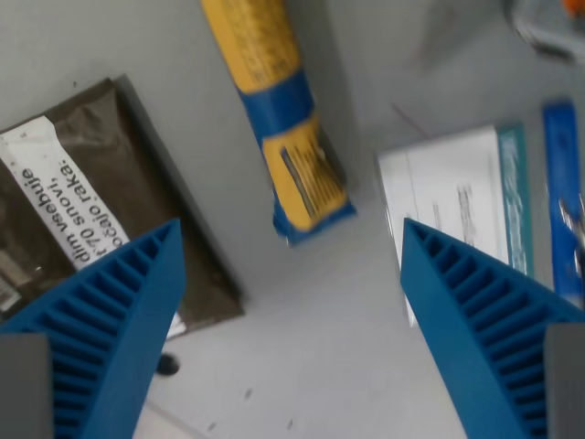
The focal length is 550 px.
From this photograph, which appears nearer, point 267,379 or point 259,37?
point 259,37

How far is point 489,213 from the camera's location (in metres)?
0.297

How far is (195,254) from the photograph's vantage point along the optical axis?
11.83 inches

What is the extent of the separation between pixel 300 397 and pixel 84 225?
0.167 m

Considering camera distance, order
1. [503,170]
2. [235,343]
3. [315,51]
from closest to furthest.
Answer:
[315,51] < [503,170] < [235,343]

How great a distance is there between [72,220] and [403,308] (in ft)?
0.623

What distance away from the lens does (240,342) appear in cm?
33.4

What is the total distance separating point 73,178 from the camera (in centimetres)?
28.5

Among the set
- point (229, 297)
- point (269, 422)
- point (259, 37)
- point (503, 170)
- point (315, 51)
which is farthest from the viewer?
point (269, 422)

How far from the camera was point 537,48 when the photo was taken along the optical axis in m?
0.256

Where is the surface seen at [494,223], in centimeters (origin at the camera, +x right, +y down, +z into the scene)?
(10.7, -0.1, 29.9)

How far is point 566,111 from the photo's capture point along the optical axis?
10.77 inches

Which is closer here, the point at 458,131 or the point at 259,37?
the point at 259,37

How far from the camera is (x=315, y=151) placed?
10.05 inches

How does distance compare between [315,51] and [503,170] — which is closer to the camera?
[315,51]

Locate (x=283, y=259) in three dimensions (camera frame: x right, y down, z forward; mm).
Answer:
(-6, 19, 310)

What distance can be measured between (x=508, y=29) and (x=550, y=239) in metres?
0.115

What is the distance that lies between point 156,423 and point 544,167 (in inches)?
10.96

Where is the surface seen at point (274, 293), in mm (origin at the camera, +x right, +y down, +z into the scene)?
(-12, 39, 320)

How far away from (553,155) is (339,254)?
121mm

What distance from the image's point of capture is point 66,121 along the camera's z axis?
10.75 inches

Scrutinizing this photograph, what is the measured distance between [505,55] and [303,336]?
18.7 centimetres

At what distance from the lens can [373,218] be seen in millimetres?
299
